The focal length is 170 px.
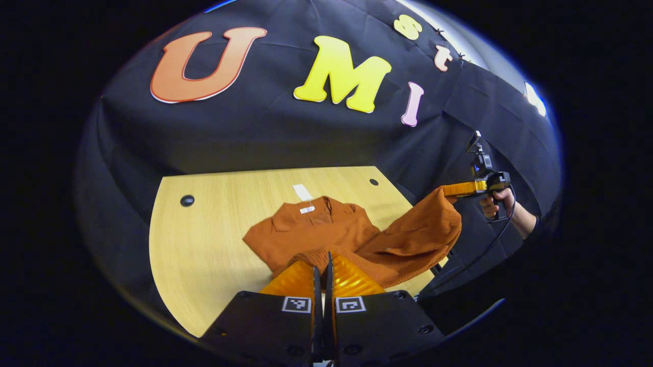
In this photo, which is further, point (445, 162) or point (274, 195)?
point (445, 162)

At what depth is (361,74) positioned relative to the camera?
43.1cm

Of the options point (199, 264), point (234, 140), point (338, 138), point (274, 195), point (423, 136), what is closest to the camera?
point (199, 264)

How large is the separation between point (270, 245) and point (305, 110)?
18.64 inches

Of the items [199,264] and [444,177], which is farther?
[444,177]

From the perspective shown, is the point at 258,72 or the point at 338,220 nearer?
the point at 258,72

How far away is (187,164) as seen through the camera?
41.8cm

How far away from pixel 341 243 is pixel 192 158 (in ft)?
1.904

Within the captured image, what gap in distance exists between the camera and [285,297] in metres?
0.063

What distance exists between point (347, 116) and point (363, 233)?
0.486 metres

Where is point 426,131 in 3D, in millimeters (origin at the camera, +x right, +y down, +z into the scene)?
(670, -411, 872)

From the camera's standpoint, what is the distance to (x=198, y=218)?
14.63 inches

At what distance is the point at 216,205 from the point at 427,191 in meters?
1.333

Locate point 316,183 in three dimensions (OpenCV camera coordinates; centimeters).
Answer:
(-3.5, -1.5, 66.2)

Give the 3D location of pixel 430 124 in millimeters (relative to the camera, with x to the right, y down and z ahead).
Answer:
(685, -457, 827)

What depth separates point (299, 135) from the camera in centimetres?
55.1

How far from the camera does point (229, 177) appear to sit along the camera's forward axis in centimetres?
53.5

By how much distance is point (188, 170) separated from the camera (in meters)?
0.440

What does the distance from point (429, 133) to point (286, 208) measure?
105.6cm

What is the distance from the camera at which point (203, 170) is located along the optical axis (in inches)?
18.78

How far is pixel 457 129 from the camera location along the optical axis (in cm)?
78.1

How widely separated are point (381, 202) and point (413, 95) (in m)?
0.619

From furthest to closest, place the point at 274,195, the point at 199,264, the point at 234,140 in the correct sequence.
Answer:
the point at 274,195, the point at 234,140, the point at 199,264
